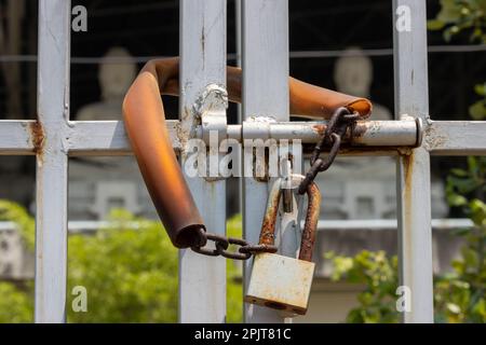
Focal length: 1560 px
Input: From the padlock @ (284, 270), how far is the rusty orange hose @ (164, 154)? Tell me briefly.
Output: They're about 13 cm apart.
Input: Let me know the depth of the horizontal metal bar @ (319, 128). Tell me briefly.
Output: I'd estimate 124 cm.
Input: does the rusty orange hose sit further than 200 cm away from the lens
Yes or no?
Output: no
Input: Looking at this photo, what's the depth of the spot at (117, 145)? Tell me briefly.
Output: About 126 cm from the camera.
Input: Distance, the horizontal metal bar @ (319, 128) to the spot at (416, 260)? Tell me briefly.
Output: Roughly 13 cm in a straight line.
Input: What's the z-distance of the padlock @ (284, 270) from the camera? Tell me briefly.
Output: 119 cm, roughly.
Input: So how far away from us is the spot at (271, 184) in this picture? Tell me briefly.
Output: I'd say 124 cm.
